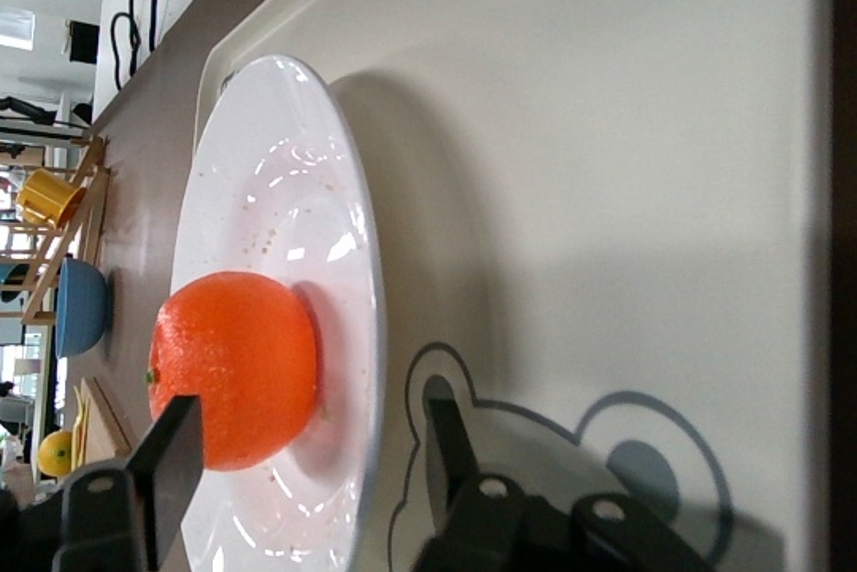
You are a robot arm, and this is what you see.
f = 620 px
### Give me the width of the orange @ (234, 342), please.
6 cm

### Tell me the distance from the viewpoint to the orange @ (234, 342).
21 cm

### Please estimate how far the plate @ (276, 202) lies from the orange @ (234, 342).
8 cm

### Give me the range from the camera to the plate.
27 cm

